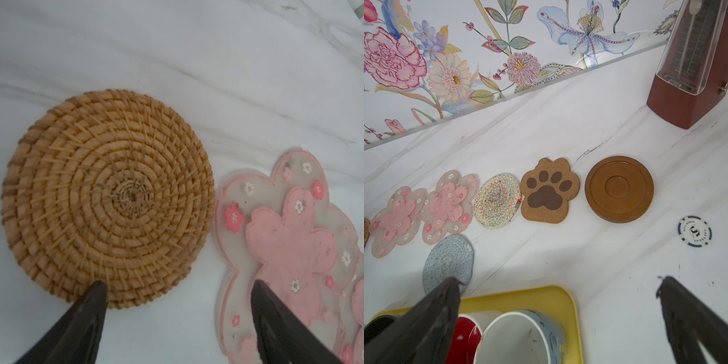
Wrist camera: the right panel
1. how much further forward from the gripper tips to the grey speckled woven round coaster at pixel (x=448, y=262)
About 20.3 cm.
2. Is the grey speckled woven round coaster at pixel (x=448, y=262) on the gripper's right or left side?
Left!
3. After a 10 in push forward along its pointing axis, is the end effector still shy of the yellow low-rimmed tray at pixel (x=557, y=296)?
nope
